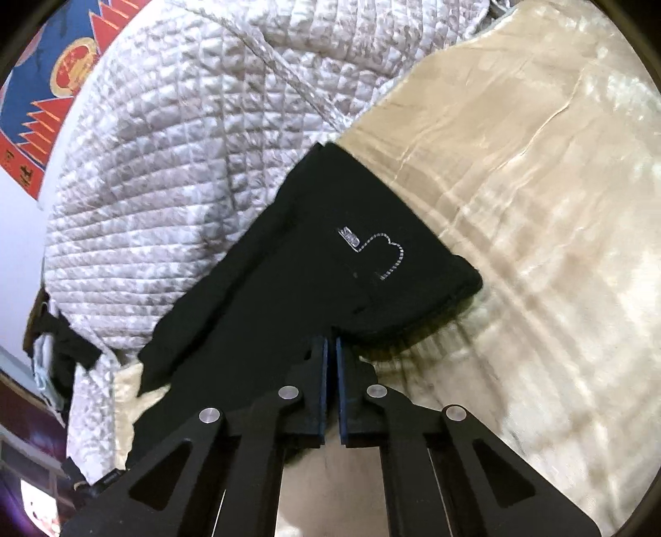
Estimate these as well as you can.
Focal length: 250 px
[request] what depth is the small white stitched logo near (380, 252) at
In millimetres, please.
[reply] 159 millimetres
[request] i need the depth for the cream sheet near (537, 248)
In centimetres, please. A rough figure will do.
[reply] 9 centimetres
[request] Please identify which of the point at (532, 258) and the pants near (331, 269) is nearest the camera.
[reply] The point at (532, 258)
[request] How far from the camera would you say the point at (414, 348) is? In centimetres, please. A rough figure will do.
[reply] 12 centimetres
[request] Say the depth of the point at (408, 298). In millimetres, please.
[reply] 120 millimetres
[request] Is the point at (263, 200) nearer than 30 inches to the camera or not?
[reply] Yes
